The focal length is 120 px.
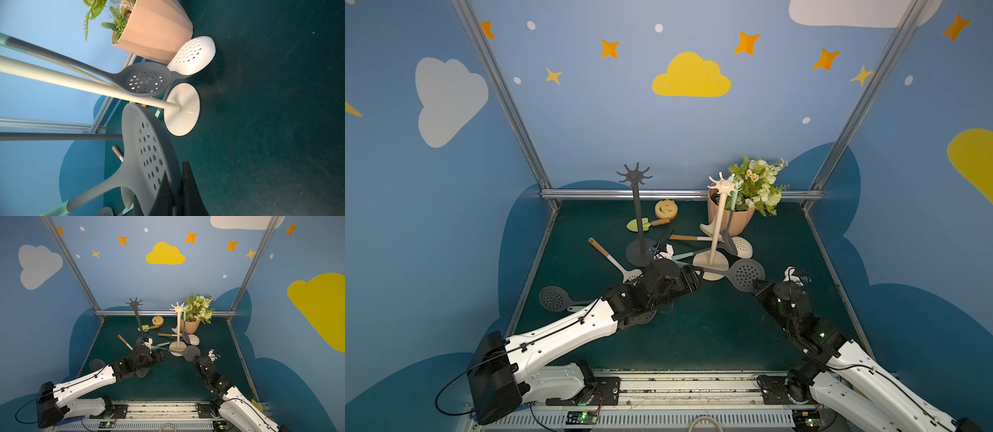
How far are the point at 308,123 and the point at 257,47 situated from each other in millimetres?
143

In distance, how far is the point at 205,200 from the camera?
0.794 ft

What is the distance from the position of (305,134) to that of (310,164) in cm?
3.5

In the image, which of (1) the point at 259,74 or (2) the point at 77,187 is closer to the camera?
(1) the point at 259,74

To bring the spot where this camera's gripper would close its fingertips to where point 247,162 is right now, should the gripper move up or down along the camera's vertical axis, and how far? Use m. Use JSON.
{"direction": "down", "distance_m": 0.046}

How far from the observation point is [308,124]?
16.2 cm

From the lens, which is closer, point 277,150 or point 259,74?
point 277,150

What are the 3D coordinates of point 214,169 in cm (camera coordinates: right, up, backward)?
(8.4, -12.8, -24.2)

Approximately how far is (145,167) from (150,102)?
155mm

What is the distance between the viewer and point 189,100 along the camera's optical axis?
323 millimetres

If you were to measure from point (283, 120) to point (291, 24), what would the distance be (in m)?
0.148

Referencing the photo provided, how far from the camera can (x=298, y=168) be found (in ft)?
0.528

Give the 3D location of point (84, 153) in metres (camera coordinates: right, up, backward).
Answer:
(-0.556, -0.302, -0.753)

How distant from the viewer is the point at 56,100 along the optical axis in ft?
2.089

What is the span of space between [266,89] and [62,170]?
95.1cm

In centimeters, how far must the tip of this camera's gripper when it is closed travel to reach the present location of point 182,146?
22.7

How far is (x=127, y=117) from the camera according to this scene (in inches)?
5.75

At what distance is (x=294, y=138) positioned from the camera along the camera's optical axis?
0.555 feet

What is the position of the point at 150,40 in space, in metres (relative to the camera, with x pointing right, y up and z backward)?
(-0.056, 0.141, -0.305)

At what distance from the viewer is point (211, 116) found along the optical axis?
270 mm

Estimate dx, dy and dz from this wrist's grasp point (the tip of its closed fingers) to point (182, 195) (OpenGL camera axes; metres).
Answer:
(0.001, -0.002, 0.022)

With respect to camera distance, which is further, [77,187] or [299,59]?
[77,187]

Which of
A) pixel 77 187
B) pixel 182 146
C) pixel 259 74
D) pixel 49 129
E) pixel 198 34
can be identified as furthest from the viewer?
pixel 49 129

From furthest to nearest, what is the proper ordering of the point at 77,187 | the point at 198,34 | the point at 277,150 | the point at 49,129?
1. the point at 49,129
2. the point at 77,187
3. the point at 198,34
4. the point at 277,150

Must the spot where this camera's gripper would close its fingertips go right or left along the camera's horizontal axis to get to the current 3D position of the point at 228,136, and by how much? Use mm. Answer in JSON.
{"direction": "right", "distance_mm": 104}

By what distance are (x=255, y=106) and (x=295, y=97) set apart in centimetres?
5.1

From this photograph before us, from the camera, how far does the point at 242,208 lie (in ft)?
0.644
